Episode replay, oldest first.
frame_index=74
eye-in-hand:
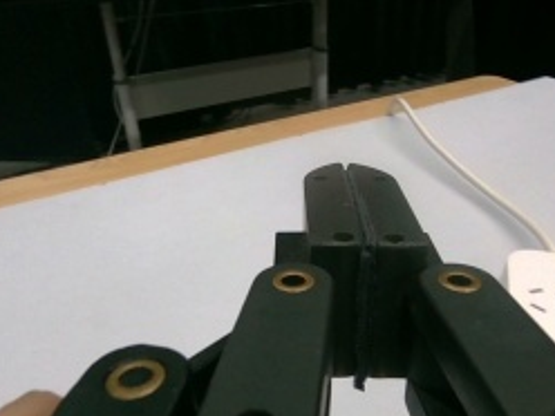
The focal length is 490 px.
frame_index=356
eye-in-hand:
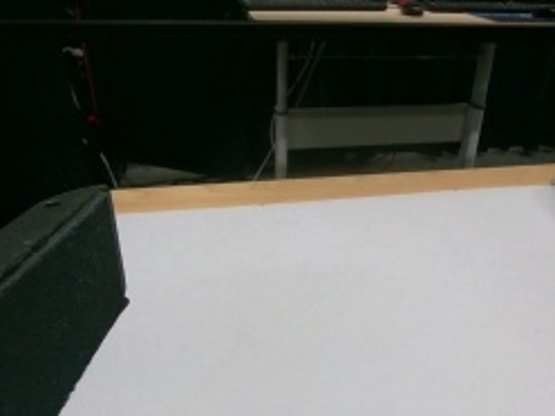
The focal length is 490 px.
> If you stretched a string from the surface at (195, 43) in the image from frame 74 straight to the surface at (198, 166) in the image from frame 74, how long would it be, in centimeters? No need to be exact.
195 cm
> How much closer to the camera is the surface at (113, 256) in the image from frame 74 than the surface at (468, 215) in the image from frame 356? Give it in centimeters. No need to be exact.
10 cm
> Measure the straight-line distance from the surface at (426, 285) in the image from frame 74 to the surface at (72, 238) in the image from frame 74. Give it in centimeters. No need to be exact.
35 cm
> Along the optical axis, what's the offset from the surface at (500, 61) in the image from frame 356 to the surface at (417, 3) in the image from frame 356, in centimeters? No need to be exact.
-66 cm
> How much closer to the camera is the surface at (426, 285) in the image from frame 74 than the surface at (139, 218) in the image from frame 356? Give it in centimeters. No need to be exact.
37 cm
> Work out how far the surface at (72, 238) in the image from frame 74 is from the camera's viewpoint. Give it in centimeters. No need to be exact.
37 cm
